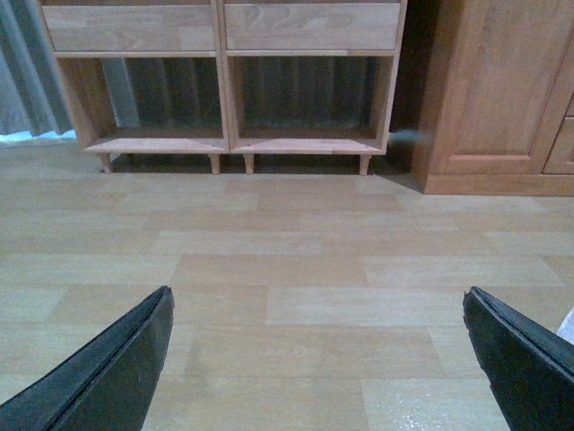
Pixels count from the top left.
Question: How far into the scene is the surface at column 501, row 38, counting from the camera? Round it.
Answer: 3 ft

Question: How much deeper does the surface at column 256, row 161 sit in the image than the surface at column 393, row 75? Round it.
Answer: 1 ft

Question: If you measured from the camera, would the surface at column 378, row 136 or the surface at column 127, row 206 be closer?
Answer: the surface at column 127, row 206

Question: Along the viewing direction, how far away is the surface at column 500, row 77? Round it.
Answer: 4 ft

Question: What's the distance between the surface at column 393, row 75 and the surface at column 500, row 77? Round it.
Answer: 1 ft

Question: Range to the surface at column 534, row 41? Round it.
Answer: 3 ft

Question: Tell me how far it is between the surface at column 501, row 38 and the surface at column 127, row 206. Round it.
Answer: 4 ft

